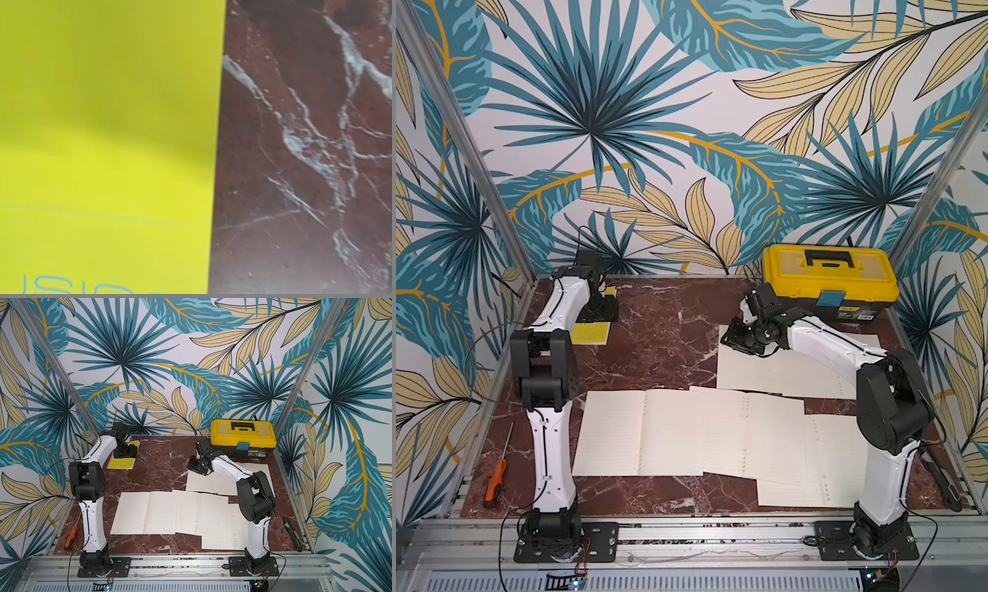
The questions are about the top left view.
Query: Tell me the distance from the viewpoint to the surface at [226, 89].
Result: About 0.144 meters.
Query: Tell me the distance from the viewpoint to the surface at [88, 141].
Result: About 0.145 meters.
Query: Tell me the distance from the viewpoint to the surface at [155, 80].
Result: About 0.142 meters.
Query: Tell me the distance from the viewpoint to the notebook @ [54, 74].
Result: About 0.140 meters.
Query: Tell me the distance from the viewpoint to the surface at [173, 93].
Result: About 0.143 meters.
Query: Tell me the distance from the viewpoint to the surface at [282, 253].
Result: About 0.156 meters.
